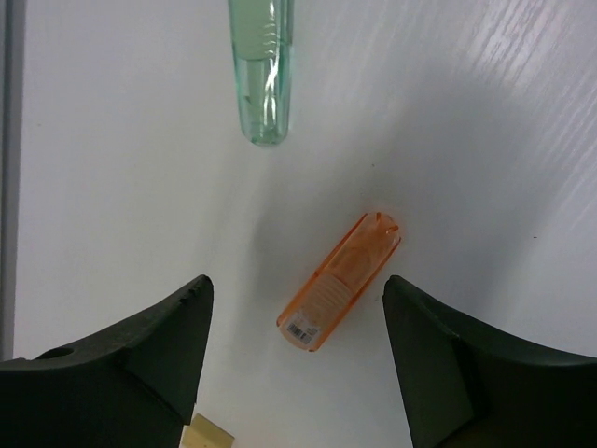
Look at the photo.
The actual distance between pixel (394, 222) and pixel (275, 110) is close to 7 cm.
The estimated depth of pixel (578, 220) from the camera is 14 cm.
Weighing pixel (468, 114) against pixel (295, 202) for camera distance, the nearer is pixel (468, 114).
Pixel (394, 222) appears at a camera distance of 17 cm.
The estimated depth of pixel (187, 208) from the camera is 21 cm.
